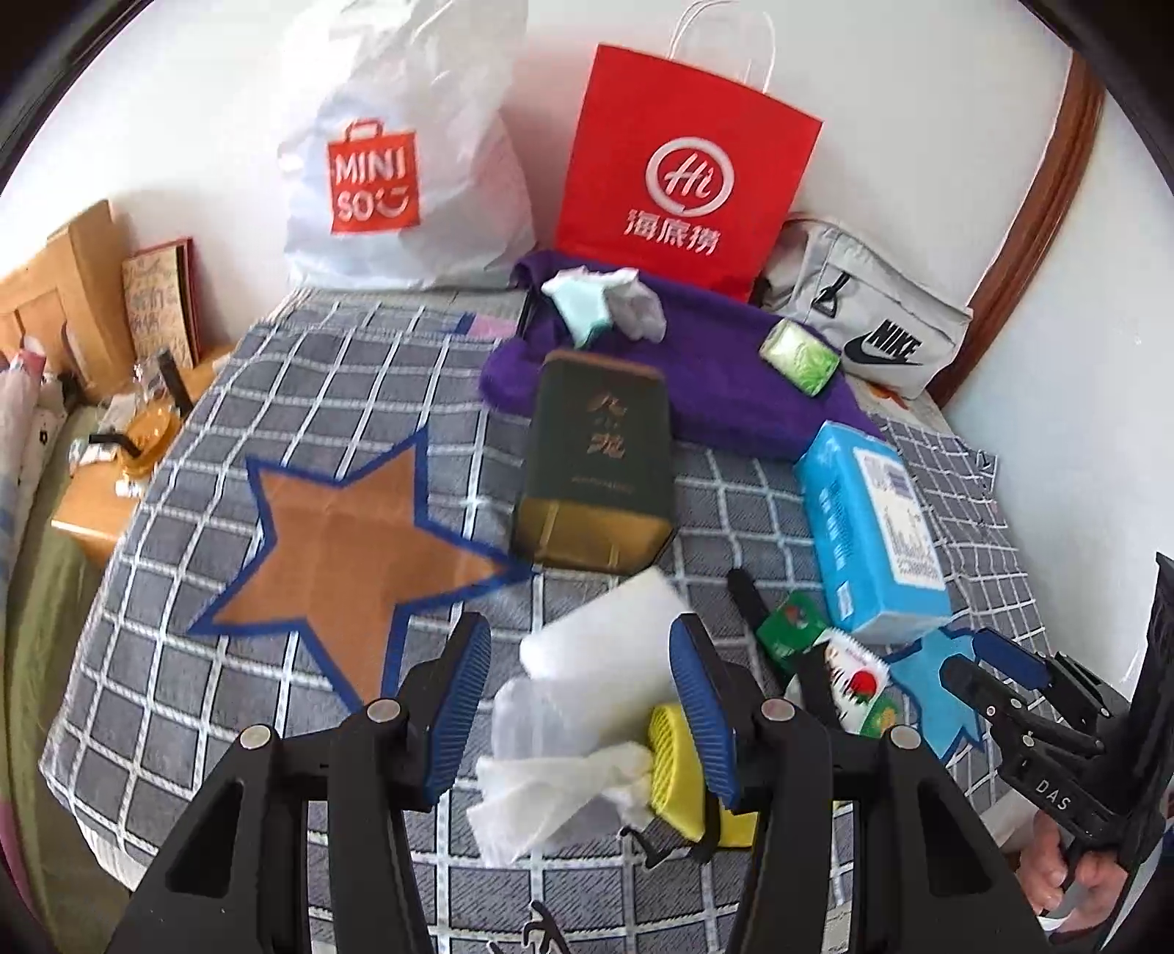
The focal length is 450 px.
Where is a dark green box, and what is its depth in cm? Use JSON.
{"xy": [602, 462], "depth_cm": 22.0}
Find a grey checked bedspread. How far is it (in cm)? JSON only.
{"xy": [220, 697], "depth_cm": 15.9}
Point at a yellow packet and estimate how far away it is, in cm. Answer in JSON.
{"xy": [671, 770], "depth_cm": 16.7}
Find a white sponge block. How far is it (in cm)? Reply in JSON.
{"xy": [605, 646], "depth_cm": 19.6}
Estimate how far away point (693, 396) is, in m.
0.35
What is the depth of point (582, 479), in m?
0.21
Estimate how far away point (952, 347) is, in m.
0.45
